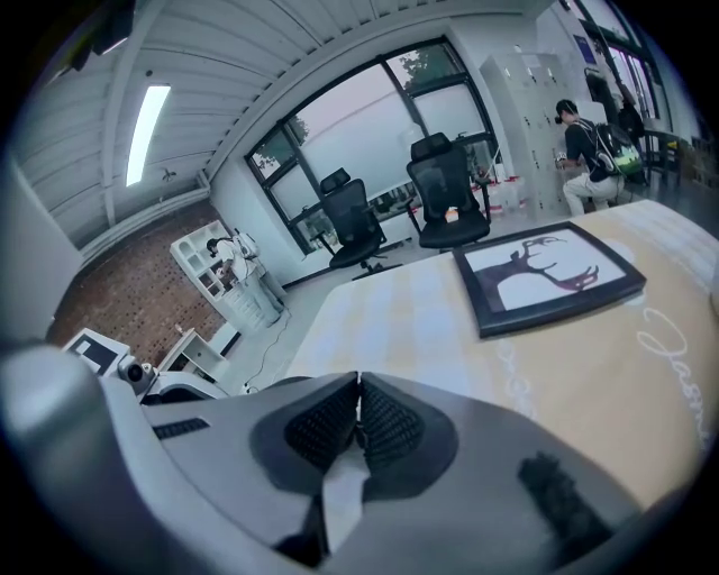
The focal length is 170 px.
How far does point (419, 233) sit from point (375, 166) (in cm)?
148.0

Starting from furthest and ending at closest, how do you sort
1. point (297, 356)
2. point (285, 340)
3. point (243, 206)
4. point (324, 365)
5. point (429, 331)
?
point (243, 206) > point (285, 340) > point (297, 356) > point (324, 365) > point (429, 331)

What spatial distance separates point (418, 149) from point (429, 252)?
1.112 m

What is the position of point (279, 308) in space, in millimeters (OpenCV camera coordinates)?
(-1315, 302, 2496)

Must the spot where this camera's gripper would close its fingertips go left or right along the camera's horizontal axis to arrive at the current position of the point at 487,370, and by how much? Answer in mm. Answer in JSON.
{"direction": "right", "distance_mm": 103}

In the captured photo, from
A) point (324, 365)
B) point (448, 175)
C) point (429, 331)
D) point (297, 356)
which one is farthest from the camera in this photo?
point (448, 175)

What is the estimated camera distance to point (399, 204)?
237.0 cm

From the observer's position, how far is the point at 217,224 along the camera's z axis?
2415mm

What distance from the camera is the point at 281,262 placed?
3011 millimetres

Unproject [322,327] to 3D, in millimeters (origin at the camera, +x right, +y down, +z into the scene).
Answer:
(-61, 59, 254)

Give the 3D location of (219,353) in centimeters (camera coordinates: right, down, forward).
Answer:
(-226.3, 101.4, 211.2)

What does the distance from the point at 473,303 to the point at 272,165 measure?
334.2cm

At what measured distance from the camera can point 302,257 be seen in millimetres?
3070

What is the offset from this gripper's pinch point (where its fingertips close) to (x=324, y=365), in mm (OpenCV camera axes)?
(-39, 38, 82)

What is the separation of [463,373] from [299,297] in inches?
111.29

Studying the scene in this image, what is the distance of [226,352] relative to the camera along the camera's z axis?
222.6cm

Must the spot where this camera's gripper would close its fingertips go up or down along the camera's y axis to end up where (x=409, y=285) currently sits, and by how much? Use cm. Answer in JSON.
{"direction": "up", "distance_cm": 5.8}

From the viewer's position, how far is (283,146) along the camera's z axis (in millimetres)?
2027

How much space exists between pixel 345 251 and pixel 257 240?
2.194 m

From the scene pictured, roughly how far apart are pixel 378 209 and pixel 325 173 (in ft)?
3.229

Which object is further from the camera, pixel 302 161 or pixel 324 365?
pixel 302 161

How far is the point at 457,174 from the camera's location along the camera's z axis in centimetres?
111.3

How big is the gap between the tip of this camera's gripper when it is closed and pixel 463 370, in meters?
0.089

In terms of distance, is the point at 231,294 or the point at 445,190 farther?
the point at 231,294

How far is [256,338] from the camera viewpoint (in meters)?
2.212

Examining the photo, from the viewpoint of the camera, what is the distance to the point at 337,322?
24.7cm
